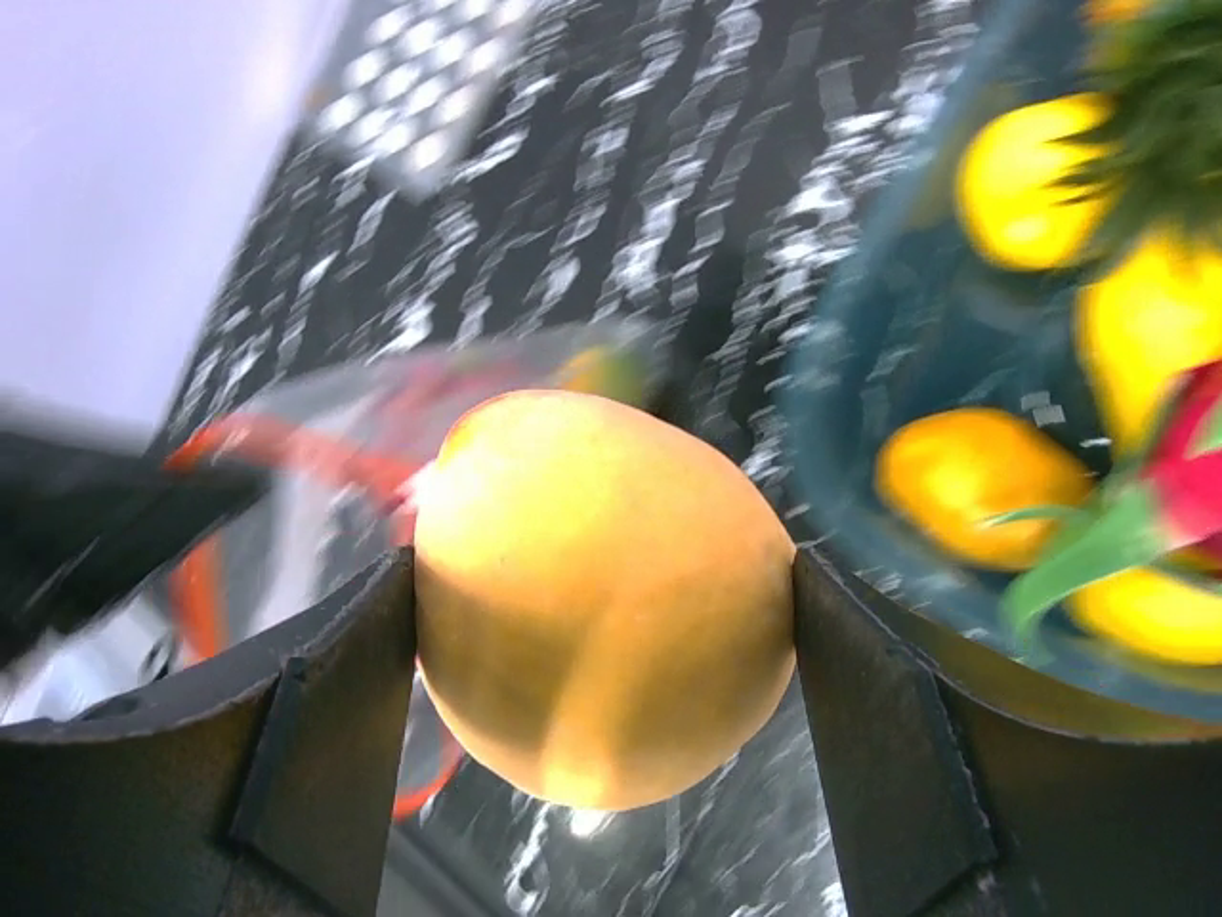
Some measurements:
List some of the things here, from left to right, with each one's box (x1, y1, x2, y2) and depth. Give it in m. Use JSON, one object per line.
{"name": "red dragon fruit", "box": [995, 361, 1222, 638], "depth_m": 0.254}
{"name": "yellow lemon", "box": [1065, 567, 1222, 665], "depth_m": 0.285}
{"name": "yellow lemon", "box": [1077, 229, 1222, 455], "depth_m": 0.299}

